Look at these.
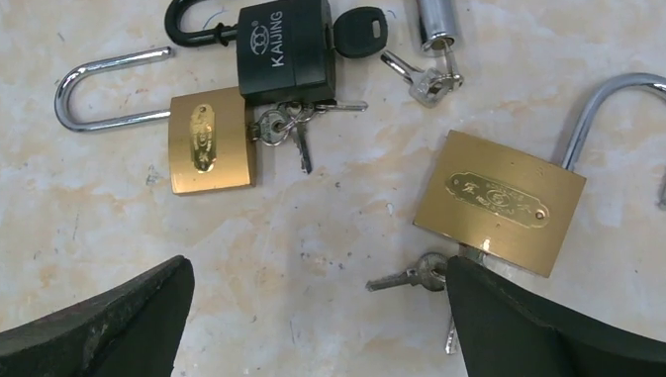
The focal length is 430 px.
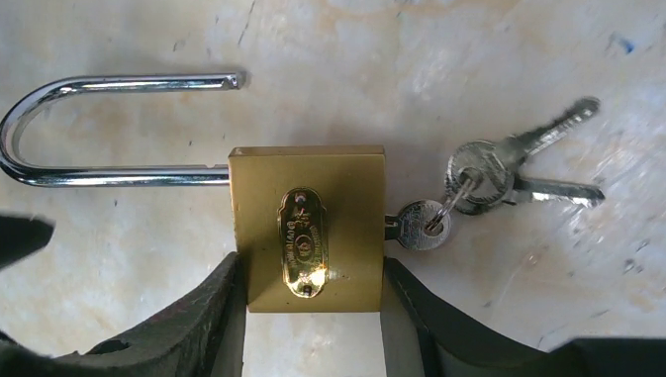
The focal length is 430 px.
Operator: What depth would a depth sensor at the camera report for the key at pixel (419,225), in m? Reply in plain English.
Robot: Roughly 0.138 meters from the viewpoint.
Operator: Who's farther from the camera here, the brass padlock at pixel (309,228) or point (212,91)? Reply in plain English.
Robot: That's point (212,91).
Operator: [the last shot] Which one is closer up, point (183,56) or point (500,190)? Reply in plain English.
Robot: Pretty sure it's point (500,190).
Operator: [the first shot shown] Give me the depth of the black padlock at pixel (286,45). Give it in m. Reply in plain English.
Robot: About 0.219 meters from the camera.
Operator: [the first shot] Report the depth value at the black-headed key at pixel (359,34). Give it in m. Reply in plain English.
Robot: About 0.220 meters from the camera.
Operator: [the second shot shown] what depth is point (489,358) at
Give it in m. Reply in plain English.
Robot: It's 0.063 meters away.
